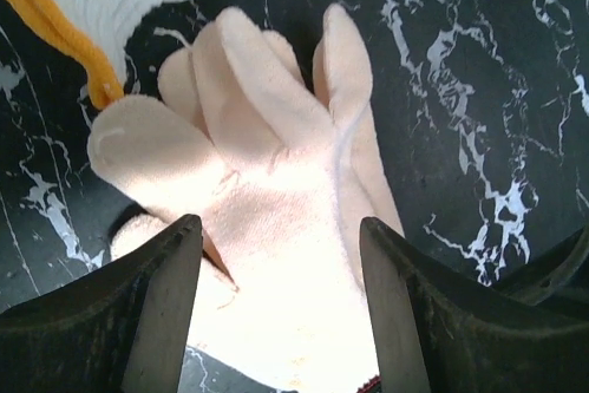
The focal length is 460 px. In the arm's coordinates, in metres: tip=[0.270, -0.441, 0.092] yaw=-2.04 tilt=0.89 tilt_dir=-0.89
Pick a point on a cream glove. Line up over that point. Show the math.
Cream glove: at (261, 182)
Going straight down, the gripper lands at: (226, 202)
Offset right in the image ≈ 0.013 m
Offset up in the image ≈ 0.009 m
Image right, in the arm's axes = (cos(yaw), sin(yaw)) = (cos(-2.04), sin(-2.04)) = (-0.452, -0.892)
Image up, in the arm's axes = (-sin(yaw), cos(yaw)) = (0.892, -0.452)
Move = offset right × image right + offset up × image up = 0.013 × (-0.452, -0.892) + 0.009 × (0.892, -0.452) = (0.002, -0.016) m
Goal = tip + move = (0.270, -0.441) + (0.002, -0.016) = (0.272, -0.457) m
Length of the move = √(0.002² + (-0.016)²) = 0.016 m
Lined up already (within 0.02 m)? 0.016 < 0.02, so yes
